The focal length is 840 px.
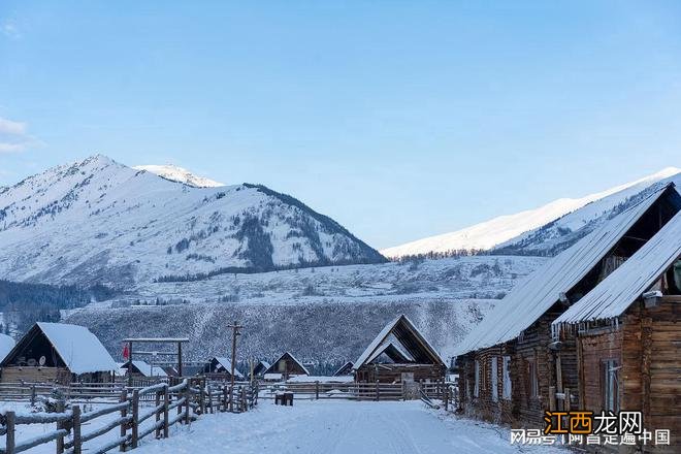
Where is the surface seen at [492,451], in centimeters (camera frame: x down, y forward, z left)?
(527, 1980, -358)

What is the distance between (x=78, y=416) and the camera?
614 inches

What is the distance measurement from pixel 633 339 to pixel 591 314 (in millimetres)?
1101

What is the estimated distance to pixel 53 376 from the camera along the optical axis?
55.3m

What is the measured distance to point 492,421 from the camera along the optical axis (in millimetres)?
31359

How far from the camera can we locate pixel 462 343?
38688mm

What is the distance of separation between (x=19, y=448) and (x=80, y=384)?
36.6 metres

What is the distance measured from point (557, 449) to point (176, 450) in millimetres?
8972

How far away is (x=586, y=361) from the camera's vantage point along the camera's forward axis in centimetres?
2016

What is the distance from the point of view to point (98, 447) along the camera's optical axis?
1653cm

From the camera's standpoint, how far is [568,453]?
1920 centimetres

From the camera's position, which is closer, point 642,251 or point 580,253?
point 642,251

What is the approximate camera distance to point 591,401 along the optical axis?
64.4 feet

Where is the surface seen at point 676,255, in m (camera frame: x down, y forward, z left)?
(0.56, 16.69, -6.65)

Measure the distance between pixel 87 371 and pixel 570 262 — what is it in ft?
124

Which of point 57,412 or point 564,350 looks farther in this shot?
point 564,350

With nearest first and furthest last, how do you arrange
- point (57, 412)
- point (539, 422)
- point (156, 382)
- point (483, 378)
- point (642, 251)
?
point (57, 412), point (642, 251), point (539, 422), point (483, 378), point (156, 382)

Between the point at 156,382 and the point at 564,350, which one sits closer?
the point at 564,350

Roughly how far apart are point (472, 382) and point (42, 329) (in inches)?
1216

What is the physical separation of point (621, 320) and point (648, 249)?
11.0ft

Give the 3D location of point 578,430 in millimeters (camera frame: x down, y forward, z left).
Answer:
(4705, 19453, -5492)

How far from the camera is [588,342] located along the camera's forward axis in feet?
65.5

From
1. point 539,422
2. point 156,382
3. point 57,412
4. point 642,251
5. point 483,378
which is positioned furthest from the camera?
point 156,382
